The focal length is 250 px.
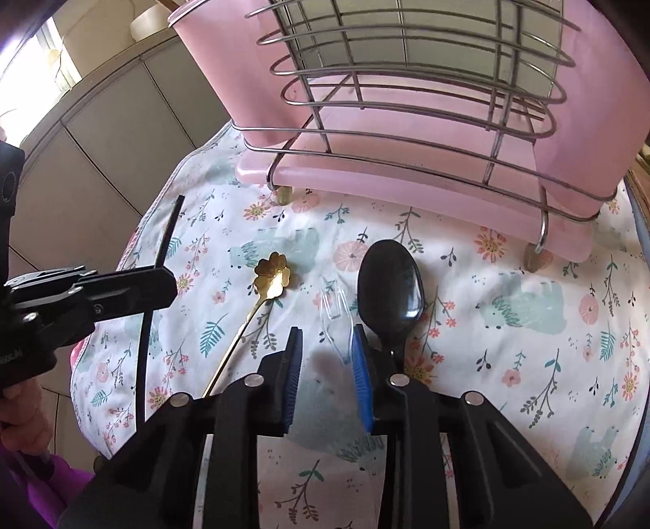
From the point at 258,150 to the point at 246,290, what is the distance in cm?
10.2

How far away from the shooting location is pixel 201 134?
0.833 m

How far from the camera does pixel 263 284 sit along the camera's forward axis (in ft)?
0.509

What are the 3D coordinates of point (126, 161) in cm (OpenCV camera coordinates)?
(-65.1, -34.6, 55.8)

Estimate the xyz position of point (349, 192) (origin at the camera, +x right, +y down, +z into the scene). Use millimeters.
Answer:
(13, -46, 145)

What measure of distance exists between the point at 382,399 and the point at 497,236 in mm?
128

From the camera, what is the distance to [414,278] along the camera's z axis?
0.121 m

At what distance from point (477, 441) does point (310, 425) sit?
8.8 centimetres

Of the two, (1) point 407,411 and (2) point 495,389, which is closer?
(1) point 407,411

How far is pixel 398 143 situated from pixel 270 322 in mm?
134

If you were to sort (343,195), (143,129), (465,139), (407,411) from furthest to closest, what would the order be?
(143,129) > (343,195) > (465,139) > (407,411)

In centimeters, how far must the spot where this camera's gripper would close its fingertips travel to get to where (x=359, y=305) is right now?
2.4

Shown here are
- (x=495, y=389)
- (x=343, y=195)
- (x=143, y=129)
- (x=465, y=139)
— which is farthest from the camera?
(x=143, y=129)

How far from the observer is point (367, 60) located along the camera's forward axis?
25.91 inches

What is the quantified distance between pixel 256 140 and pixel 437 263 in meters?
0.149

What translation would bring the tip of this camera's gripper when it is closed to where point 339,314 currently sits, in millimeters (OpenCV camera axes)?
(6, -11, 8)

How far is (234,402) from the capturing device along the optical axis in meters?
0.066

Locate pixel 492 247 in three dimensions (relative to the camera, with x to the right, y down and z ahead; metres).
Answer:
(0.102, -0.013, 0.130)

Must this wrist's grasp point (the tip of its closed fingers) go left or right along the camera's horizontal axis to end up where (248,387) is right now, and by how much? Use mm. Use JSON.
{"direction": "left", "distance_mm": 27}

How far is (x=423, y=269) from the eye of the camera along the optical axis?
0.136 m

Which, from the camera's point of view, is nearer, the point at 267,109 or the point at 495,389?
the point at 495,389

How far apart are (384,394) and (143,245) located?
0.256 metres

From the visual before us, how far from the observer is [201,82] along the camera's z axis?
0.715 metres

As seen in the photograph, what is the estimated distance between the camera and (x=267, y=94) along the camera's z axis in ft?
0.415

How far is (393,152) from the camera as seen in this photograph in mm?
133

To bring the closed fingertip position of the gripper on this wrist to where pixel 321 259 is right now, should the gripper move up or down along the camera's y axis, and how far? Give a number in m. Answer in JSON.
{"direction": "up", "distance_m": 0.043}

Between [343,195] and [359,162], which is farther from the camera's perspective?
[343,195]
